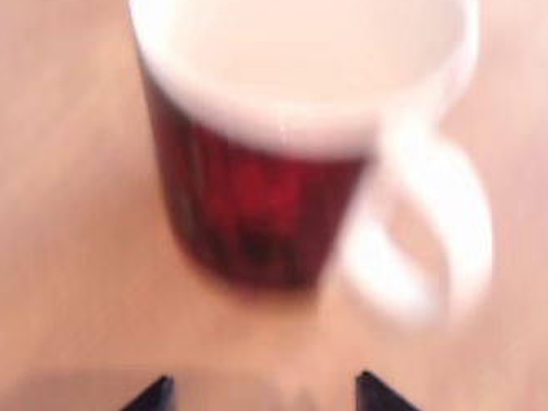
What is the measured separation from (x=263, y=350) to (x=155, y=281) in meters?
0.039

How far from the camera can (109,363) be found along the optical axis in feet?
0.691

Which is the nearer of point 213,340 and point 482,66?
point 213,340

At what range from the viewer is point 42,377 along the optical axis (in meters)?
0.206

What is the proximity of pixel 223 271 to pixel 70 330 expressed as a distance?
0.048 metres

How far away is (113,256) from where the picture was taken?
9.08 inches

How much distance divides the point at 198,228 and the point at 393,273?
0.191ft

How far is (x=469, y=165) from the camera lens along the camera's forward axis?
0.873 feet

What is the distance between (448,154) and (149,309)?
0.387 feet

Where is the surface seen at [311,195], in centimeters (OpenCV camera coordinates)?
(0.9, -0.2, 17.7)

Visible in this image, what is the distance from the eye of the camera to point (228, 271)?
21.9cm

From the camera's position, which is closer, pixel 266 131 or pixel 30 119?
pixel 266 131

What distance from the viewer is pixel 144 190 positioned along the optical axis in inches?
9.70

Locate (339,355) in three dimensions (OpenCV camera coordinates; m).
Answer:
(0.019, 0.044, 0.220)

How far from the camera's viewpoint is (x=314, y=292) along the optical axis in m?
0.228

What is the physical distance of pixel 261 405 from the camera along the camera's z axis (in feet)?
0.685

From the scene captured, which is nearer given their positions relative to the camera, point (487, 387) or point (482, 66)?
point (487, 387)

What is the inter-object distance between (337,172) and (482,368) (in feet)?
0.296

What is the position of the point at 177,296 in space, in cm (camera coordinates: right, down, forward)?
(-2.9, 2.8, 22.5)

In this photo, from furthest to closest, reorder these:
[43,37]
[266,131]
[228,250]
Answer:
[43,37], [228,250], [266,131]

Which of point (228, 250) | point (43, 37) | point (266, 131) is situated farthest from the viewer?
point (43, 37)

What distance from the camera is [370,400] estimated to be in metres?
0.119

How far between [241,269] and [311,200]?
0.147ft
